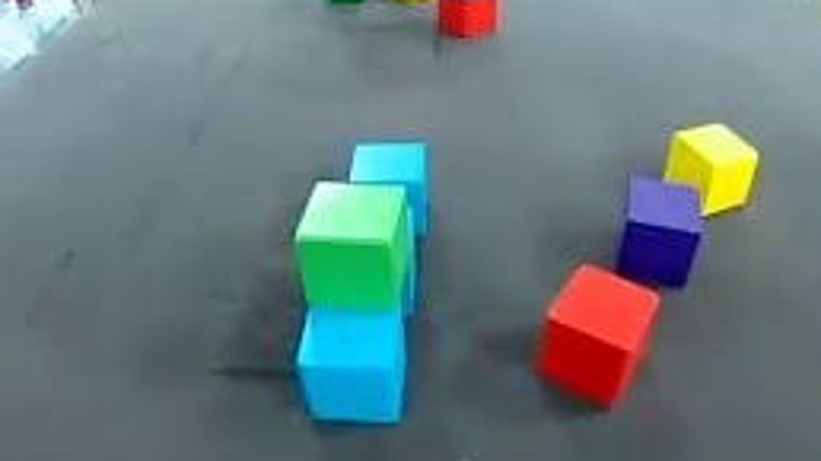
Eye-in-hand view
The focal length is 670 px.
> Taking image rows numbered from the bottom, is the row of the purple cube at <666, 211> minus the row of the blue cube at <354, 348> negative or positive?
positive
> From the camera's view, the purple cube at <666, 211> is not on which side of the green cube at <354, 236>: right or left?
left
> Trimming the picture from its right side, which would disappear sooner: the purple cube at <666, 211> or the blue cube at <354, 348>?
the purple cube
> Which way does the yellow cube at <714, 163> travel if it's shoved outward, away from the photo's middle, right or left?
right
> Suppose the wrist-camera picture is spun 180 degrees. Of the red cube at <603, 316> or the green cube at <354, 236>, which ends up closer to the image's top?
the red cube
> Is it wrong to say that the blue cube at <354, 348> sits right of the red cube at <603, 316> from the camera's point of view?
yes
